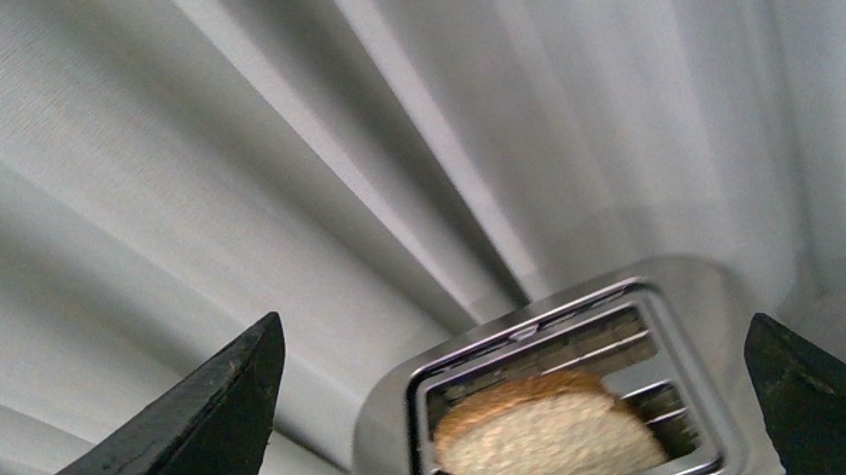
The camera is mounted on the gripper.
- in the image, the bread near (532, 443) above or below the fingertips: below
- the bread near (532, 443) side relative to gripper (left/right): right
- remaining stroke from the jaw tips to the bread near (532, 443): 4.1 in
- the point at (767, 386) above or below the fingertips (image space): below
